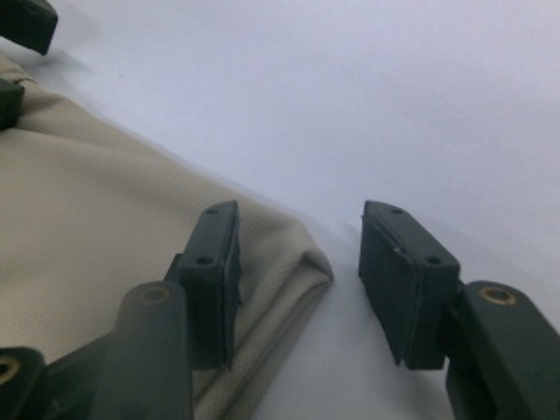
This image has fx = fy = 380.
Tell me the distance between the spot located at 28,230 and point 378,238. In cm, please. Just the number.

9.8

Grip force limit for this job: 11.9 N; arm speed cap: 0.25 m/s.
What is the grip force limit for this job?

11.9 N

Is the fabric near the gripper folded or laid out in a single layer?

Folded

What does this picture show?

Dark gripper fingers are spread open near the corner of a beige fabric item on a pale, plain surface, with parts of another dark device at the left edge.

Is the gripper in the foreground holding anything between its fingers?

No, its fingers are open

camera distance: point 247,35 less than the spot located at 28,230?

no

